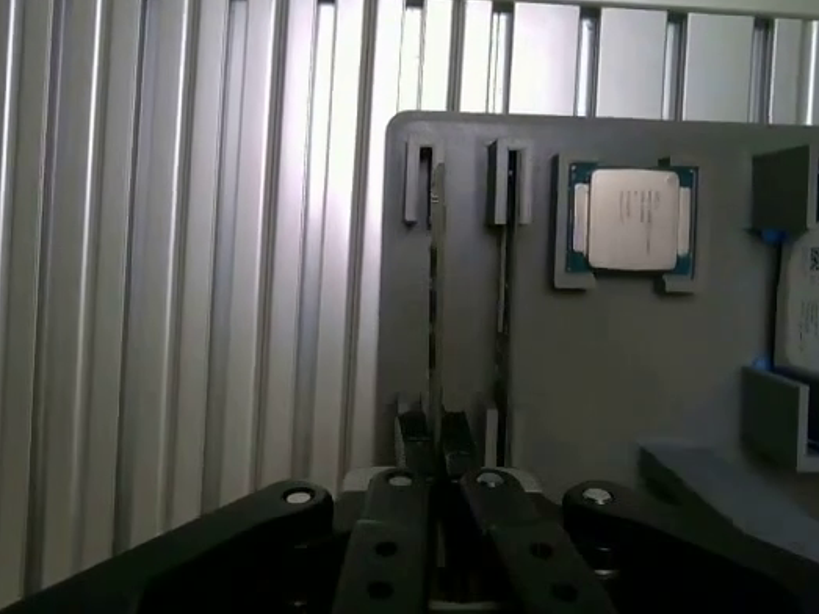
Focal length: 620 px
Width-wise, the processor chip comes in at 2 inches.
In the real scene, the grey holder tray seen at (584, 368) and the processor chip seen at (630, 220) are separated by 3 inches, point to point.
Measured from the camera, the grey holder tray is 11 inches away.
